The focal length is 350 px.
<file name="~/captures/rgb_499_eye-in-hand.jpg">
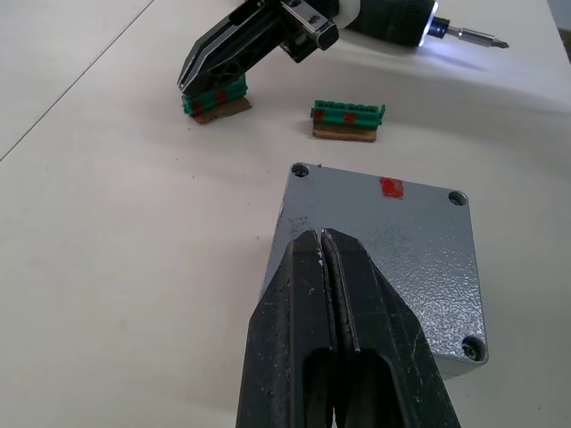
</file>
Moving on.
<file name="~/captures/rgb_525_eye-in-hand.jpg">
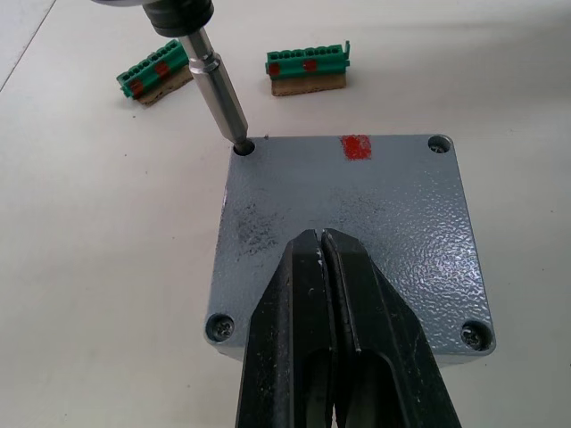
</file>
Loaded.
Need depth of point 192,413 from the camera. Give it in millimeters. ~122 millimetres
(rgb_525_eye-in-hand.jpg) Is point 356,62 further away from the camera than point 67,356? Yes
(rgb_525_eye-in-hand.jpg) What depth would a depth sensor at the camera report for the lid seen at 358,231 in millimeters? ~101 millimetres
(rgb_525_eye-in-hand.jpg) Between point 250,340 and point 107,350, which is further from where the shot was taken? Point 107,350
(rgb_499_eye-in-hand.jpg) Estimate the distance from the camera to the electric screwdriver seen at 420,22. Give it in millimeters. ~264 millimetres
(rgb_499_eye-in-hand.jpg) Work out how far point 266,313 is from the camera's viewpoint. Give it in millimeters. ~66 millimetres
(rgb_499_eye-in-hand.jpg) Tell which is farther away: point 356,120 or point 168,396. Point 356,120
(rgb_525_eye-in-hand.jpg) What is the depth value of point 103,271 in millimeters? ~152 millimetres
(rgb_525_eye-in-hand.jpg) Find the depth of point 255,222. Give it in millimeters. ~104 millimetres
